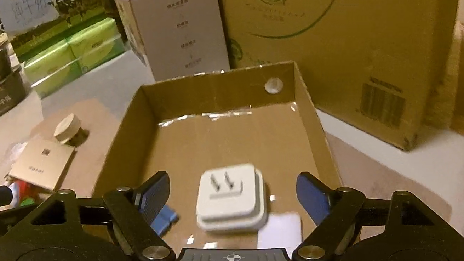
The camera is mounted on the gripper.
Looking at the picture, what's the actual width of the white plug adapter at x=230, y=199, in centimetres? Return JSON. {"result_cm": 6.3}
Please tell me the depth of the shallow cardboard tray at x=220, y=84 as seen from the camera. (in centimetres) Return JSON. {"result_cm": 34.4}
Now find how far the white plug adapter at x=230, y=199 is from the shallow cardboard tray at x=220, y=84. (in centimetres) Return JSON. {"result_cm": 16.6}
